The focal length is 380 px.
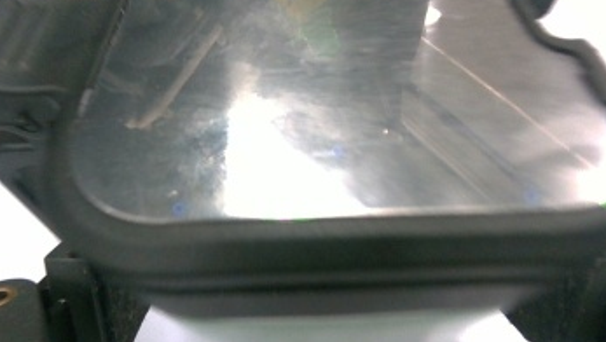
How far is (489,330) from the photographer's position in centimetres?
10.6

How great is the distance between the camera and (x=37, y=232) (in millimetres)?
133

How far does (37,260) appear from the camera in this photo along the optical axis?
11.6 cm

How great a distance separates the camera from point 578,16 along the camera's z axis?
0.211 m

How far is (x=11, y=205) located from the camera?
5.63 inches
